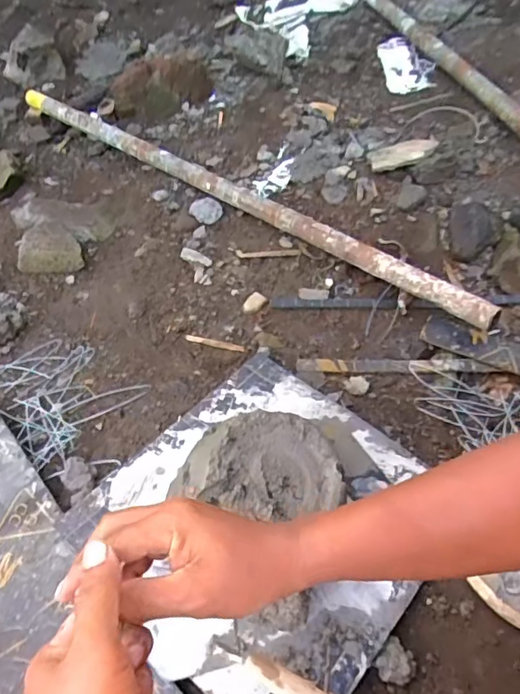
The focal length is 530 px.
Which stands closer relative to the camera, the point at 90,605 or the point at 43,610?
the point at 90,605

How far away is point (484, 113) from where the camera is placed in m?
1.482

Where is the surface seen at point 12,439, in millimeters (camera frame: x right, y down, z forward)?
(-400, 150, 861)

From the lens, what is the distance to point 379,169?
132.7 cm

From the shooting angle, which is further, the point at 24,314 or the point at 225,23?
the point at 225,23

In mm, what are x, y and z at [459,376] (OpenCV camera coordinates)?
(361, 53, 960)

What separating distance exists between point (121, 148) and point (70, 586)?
126.2 cm

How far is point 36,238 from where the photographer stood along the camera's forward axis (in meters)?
1.117

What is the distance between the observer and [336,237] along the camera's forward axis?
3.586 feet

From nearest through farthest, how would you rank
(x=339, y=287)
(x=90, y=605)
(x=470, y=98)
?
(x=90, y=605) < (x=339, y=287) < (x=470, y=98)

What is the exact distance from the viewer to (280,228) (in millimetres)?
1168

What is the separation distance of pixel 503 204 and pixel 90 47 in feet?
4.731

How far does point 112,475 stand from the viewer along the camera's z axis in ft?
2.697

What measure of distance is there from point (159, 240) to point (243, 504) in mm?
715

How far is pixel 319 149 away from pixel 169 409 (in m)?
0.822

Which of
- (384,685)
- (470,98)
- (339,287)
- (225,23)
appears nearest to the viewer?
(384,685)

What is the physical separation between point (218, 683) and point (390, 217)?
1.000m

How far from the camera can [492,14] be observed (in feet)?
6.607

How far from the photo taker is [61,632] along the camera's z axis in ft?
1.026

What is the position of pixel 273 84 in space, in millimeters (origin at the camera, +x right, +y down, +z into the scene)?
(39, -766, 1561)

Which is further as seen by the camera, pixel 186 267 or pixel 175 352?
pixel 186 267

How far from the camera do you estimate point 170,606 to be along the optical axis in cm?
32.2

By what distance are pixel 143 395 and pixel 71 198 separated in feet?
2.144
